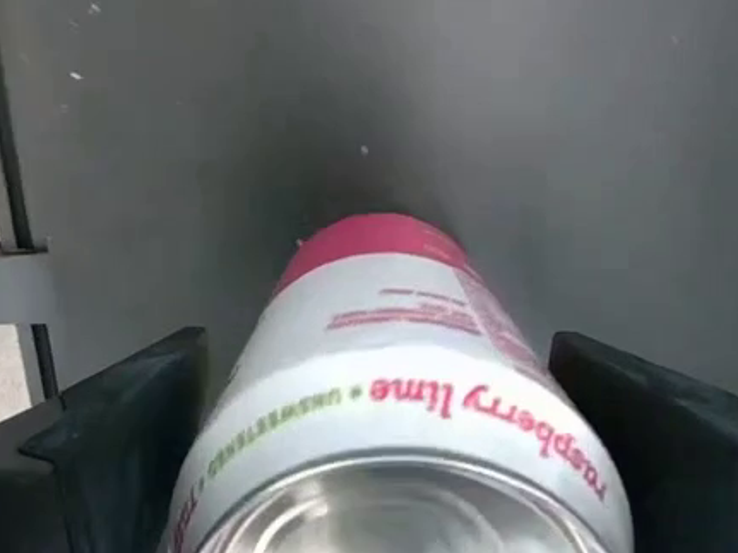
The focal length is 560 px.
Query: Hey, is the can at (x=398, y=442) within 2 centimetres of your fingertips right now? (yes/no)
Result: No
